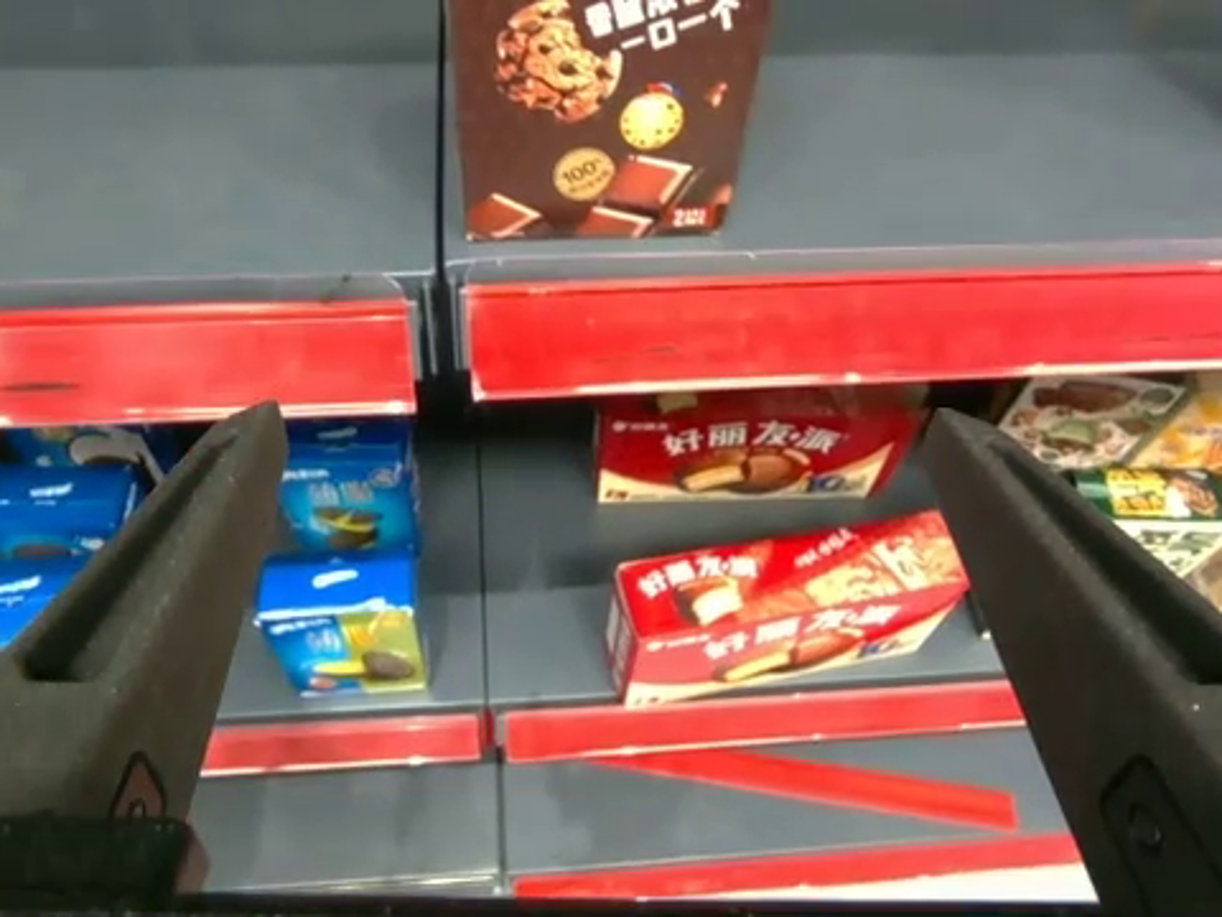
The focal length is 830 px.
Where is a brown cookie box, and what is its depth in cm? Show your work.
Pixel: (602, 108)
Opposite edges: (459, 120), (747, 120)
Size in the image = 747 - 459 = 288 px
True size ≈ 8.9 cm
Depth = focal length · true size / size in the image = 830 · 8.9 / 288 = 25.6 cm
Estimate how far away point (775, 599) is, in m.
0.542
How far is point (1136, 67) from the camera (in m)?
0.362
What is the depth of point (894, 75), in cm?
35.4
